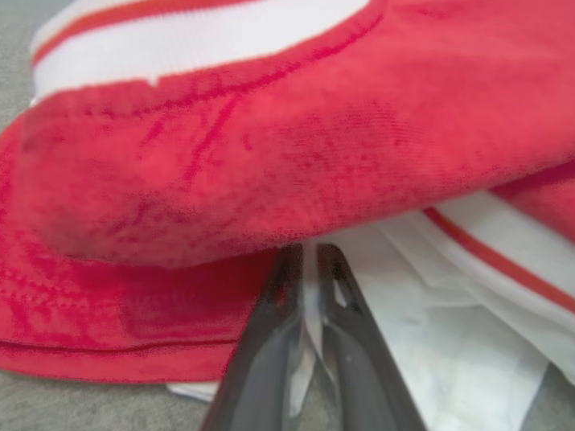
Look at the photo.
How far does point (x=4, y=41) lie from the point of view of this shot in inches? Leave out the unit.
9.0
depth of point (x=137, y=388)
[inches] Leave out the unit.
4.3
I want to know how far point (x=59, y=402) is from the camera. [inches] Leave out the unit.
4.2
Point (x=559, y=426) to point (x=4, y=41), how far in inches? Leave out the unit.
12.4
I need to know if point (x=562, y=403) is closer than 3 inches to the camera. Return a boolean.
false
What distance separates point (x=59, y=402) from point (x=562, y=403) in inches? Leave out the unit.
5.6
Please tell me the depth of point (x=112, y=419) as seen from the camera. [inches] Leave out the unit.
4.1
